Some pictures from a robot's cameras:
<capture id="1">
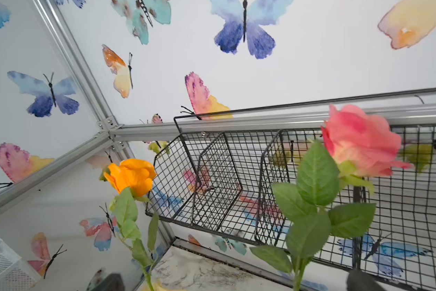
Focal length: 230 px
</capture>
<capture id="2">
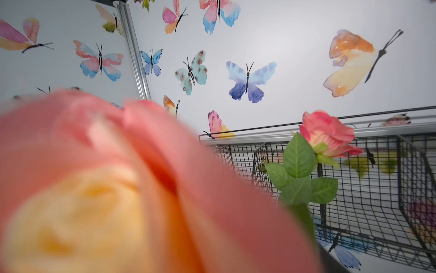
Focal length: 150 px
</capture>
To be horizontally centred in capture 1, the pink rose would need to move left.
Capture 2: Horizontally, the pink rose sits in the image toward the right.
